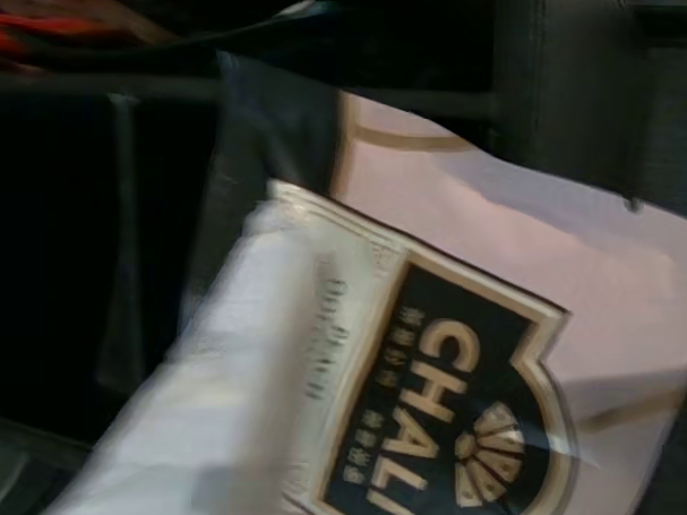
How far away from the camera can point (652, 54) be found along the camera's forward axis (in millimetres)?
169

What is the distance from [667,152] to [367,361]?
0.325 ft

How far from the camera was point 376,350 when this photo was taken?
114 mm

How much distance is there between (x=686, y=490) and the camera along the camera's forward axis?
14.6 centimetres

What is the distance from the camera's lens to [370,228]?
0.379 feet

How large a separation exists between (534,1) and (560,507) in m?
0.074

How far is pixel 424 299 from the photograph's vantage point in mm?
110

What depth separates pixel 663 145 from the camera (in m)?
0.166

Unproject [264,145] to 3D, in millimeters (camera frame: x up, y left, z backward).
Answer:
(18, 12, -126)

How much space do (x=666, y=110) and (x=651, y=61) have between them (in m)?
0.012

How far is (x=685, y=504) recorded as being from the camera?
0.477 ft

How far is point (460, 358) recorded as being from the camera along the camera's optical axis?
0.348ft

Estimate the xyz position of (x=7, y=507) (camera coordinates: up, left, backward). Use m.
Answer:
(-0.082, 0.108, -0.257)
